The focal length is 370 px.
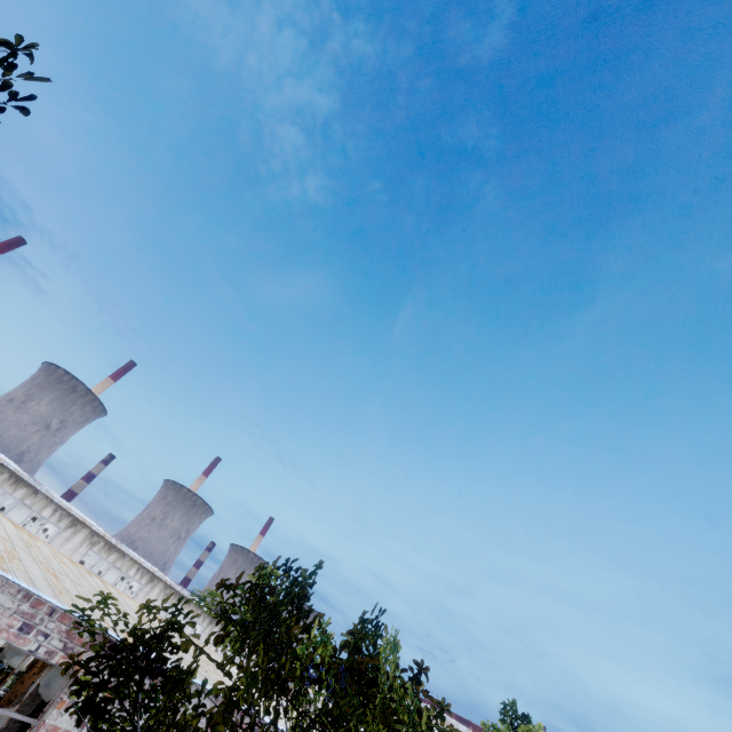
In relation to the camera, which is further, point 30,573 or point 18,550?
point 18,550

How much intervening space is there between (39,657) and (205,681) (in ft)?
14.6

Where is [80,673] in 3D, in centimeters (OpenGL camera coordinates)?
(-581, -625, -745)

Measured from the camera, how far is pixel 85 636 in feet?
24.7

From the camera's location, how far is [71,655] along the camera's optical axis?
5105mm

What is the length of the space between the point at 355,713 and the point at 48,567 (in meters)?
9.06

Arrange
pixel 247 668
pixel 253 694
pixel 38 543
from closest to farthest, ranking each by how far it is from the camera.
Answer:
pixel 247 668, pixel 253 694, pixel 38 543

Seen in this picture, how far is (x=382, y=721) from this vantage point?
5293mm

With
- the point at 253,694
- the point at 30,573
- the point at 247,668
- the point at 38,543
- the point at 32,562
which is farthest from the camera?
the point at 38,543

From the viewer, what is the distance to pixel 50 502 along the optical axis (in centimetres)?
2450

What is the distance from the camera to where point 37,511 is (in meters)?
24.0

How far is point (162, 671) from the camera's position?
187 inches

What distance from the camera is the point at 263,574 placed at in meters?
7.29

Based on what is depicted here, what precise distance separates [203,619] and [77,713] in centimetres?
3573

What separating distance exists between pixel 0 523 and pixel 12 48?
12.4m

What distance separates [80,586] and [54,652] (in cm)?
300

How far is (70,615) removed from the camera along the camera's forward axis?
24.1 ft

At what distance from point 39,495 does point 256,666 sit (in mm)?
26557

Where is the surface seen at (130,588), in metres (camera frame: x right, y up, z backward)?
(-27.37, -25.91, -42.62)

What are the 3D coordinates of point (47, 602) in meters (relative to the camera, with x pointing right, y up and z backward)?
(-6.16, -4.57, -7.08)

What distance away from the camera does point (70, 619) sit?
7.36 m

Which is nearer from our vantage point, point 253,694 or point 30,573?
point 253,694
